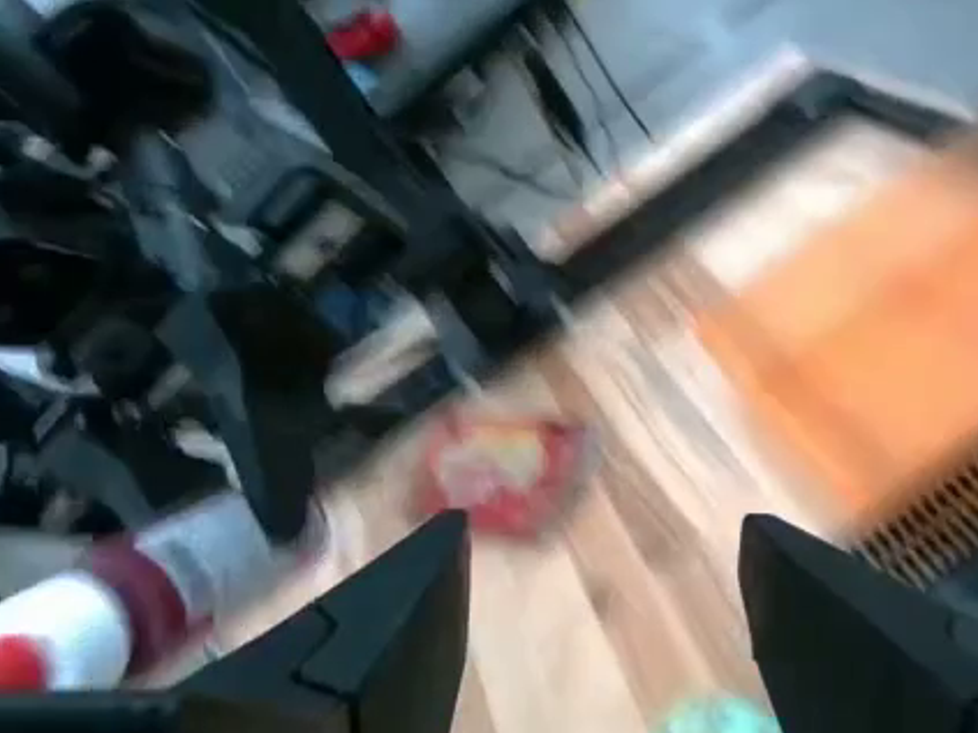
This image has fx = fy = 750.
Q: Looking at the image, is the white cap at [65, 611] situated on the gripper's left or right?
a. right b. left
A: b
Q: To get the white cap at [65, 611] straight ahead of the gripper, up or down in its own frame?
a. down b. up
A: a
